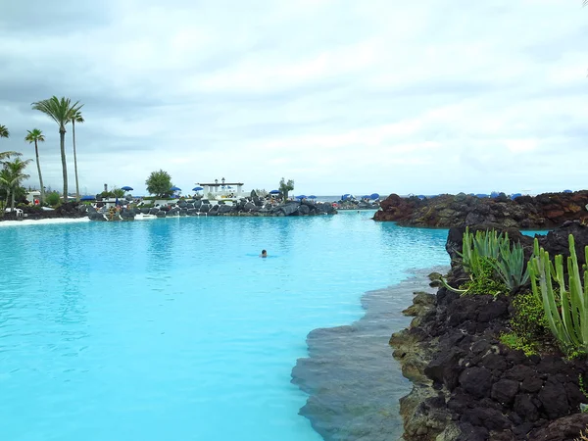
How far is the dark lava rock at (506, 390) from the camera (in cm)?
498.4
